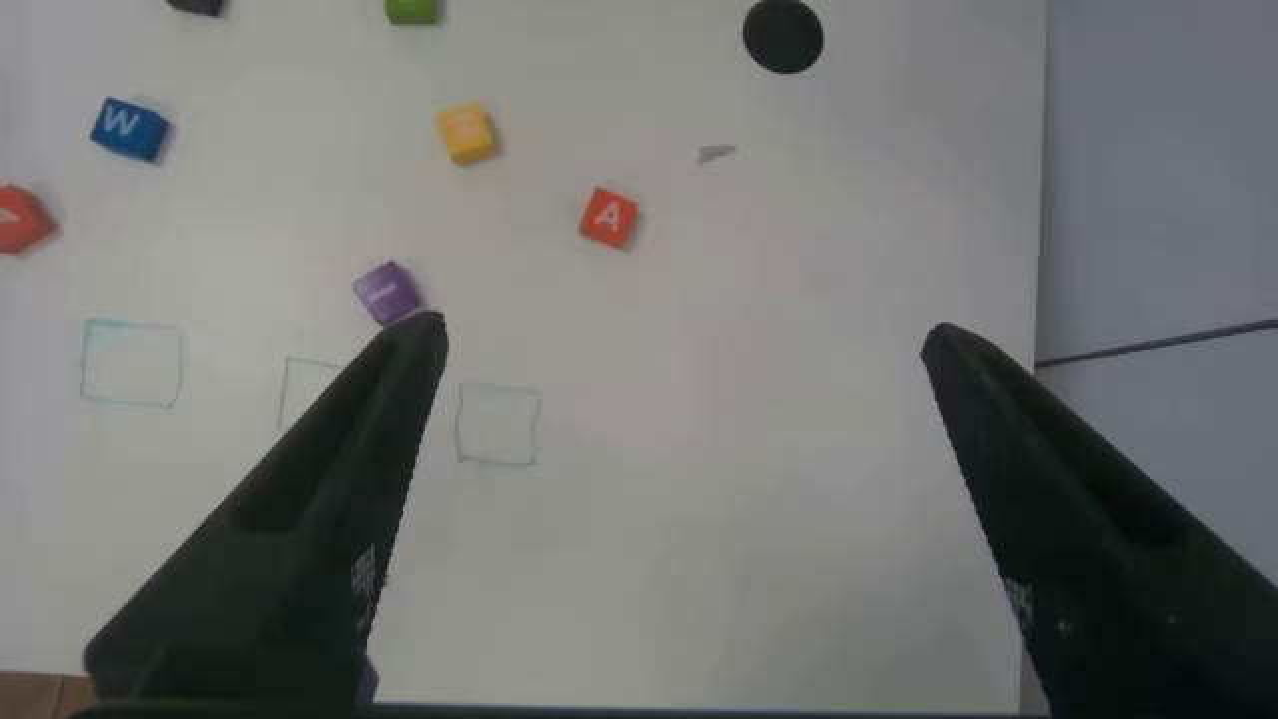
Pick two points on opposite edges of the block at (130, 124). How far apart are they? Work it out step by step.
True size ≈ 3.1 cm
Edge pixels: (121, 154), (137, 107)
Apparent size = √((137 − 121)² + (154 − 107)²) = 50 px
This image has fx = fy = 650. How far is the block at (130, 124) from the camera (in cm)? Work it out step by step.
Depth = focal length × true size / apparent size = 650 × 3.1 / 50 = 40.3 cm
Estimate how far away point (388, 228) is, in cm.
42.1
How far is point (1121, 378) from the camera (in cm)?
40.6
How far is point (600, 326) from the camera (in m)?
0.428
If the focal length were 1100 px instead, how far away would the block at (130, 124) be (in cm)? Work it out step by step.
Depth = focal length × true size / apparent size = 1100 × 3.1 / 50 = 68.2 cm
